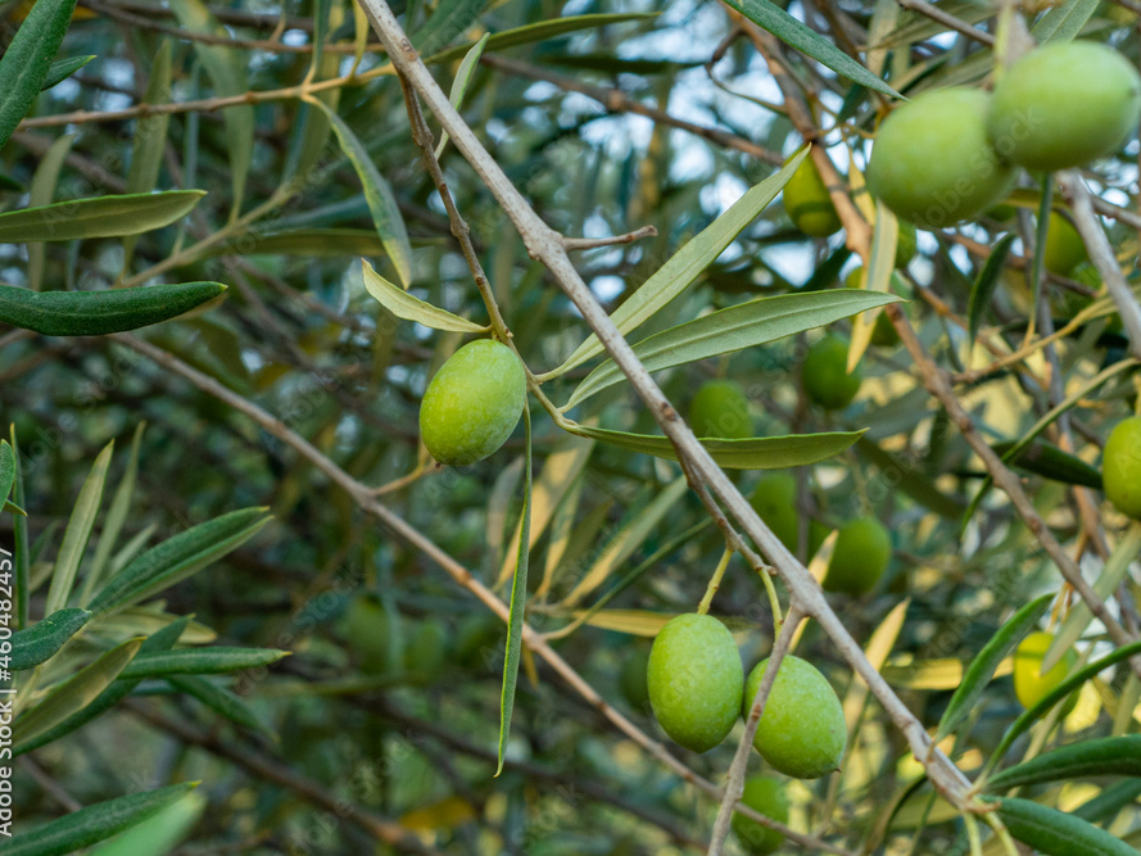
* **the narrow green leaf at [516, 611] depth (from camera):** 0.23 m
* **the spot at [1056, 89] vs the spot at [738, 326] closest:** the spot at [1056, 89]
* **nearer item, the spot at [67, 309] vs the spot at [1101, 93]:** the spot at [1101, 93]
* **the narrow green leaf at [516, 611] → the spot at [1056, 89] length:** 0.12 m
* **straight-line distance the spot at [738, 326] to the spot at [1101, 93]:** 0.09 m
